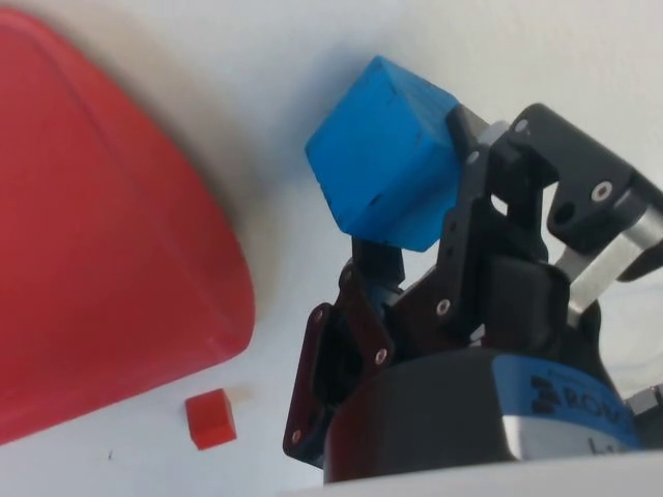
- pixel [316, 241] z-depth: 37.1 centimetres
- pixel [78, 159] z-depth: 27.7 centimetres
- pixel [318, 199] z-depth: 34.4 centimetres
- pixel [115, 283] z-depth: 34.3 centimetres
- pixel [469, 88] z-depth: 31.5 centimetres
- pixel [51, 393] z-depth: 40.2 centimetres
